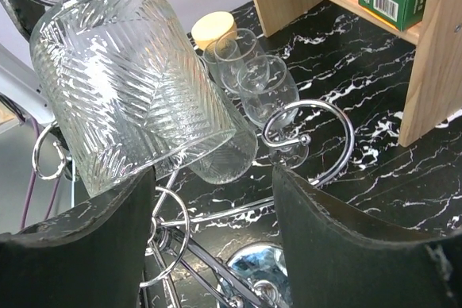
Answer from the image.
How far are the gripper fingertips from the rack at (443, 71)? (in inches) Digits only.
13.9
